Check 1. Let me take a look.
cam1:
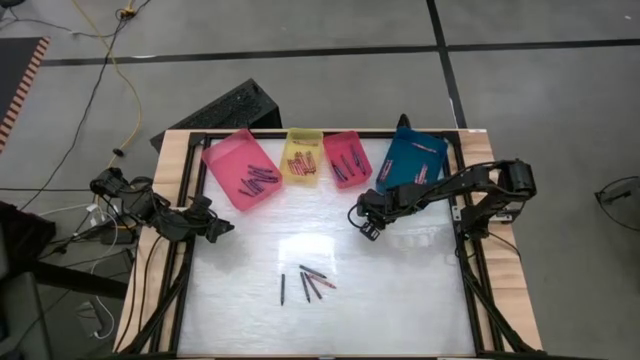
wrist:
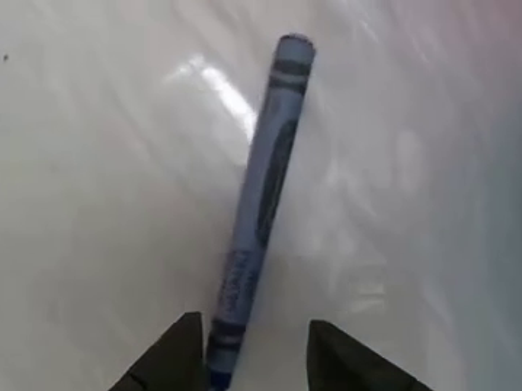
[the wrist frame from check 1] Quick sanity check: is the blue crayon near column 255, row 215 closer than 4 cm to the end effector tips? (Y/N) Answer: Y.
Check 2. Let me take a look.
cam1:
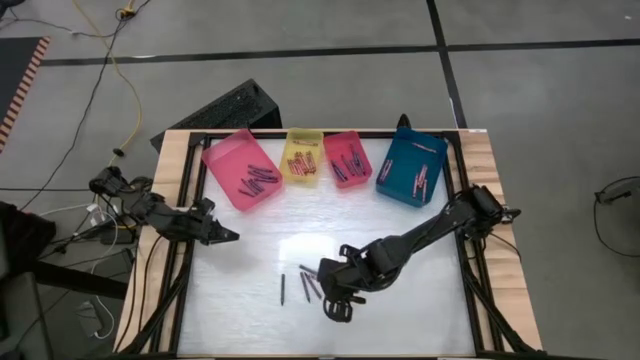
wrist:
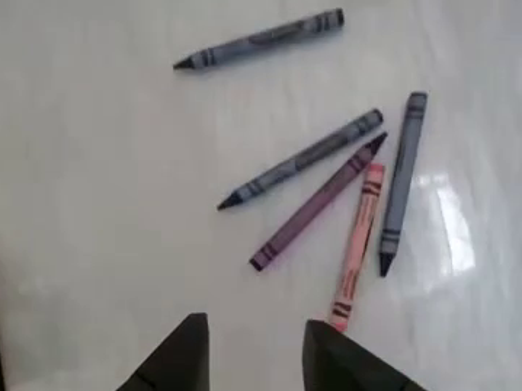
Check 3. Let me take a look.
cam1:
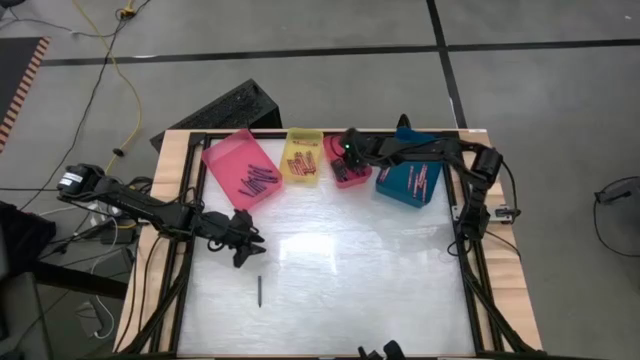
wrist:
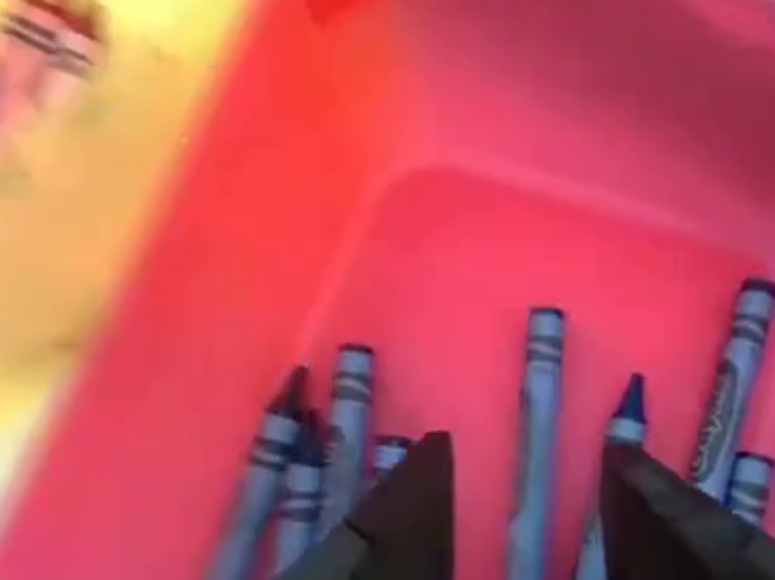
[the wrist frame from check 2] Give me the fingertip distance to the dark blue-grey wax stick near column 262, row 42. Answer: I estimate 19 cm.
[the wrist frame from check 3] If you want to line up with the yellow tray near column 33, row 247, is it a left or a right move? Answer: It's left for the yellow tray near column 33, row 247.
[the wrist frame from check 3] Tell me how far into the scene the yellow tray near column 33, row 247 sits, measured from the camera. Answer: Roughly 17 cm from the viewpoint.
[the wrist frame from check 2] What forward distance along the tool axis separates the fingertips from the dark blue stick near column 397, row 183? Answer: 13 cm forward.
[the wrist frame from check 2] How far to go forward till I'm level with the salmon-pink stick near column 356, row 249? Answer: 12 cm or so.
